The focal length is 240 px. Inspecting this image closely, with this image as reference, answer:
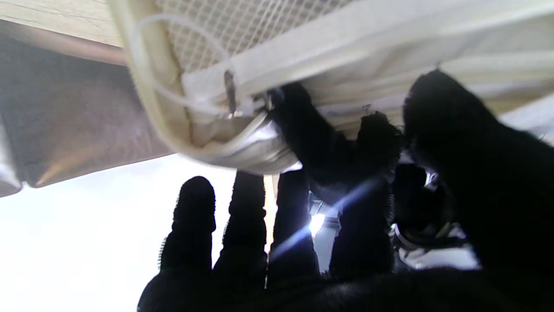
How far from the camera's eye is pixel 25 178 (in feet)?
0.97

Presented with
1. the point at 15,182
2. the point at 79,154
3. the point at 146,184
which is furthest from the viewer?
the point at 146,184

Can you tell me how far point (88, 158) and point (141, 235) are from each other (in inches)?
6.66

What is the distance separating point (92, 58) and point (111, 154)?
0.17m

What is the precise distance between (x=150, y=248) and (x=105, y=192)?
0.472ft

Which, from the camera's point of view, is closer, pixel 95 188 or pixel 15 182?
pixel 15 182

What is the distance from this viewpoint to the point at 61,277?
32.7cm

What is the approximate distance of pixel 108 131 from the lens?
15.91 inches

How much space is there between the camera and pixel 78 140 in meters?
0.36

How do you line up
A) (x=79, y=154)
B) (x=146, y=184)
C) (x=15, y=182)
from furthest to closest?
(x=146, y=184), (x=79, y=154), (x=15, y=182)

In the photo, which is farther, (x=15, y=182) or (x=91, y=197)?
(x=91, y=197)

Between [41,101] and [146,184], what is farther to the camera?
[146,184]

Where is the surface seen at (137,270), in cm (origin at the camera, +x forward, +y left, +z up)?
(43.4, 25.7, -21.2)

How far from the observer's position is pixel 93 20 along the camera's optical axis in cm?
30.7

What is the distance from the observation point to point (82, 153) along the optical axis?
0.36m

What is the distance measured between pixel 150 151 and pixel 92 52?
0.634 feet

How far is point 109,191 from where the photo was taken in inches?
15.66

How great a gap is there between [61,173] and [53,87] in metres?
0.13

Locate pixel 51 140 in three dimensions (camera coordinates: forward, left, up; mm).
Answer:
(328, 317, 21)

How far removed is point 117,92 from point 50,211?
22.0 cm

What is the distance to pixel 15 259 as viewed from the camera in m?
0.29

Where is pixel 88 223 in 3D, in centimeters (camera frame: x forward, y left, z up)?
(36.4, 29.4, -10.6)

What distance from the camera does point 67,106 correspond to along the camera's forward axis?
35.1 centimetres
